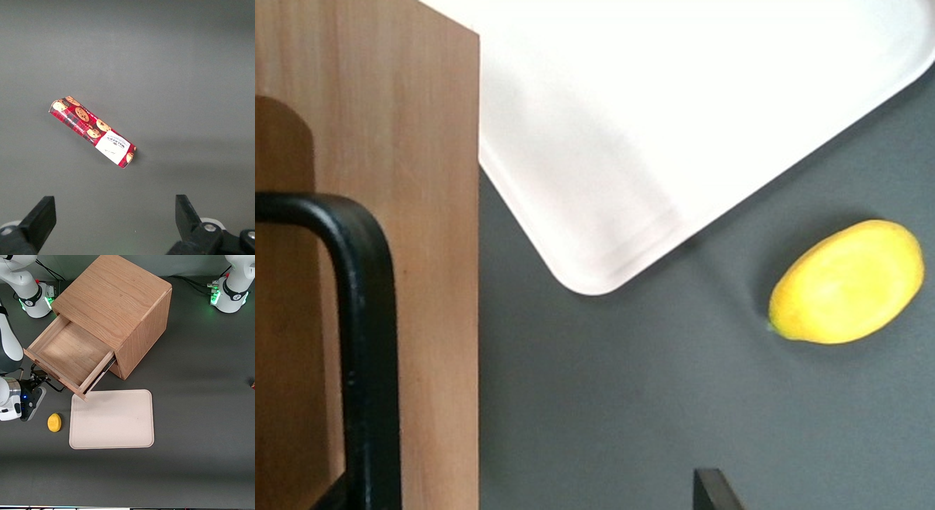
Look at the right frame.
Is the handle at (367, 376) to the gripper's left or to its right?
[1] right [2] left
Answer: [2]
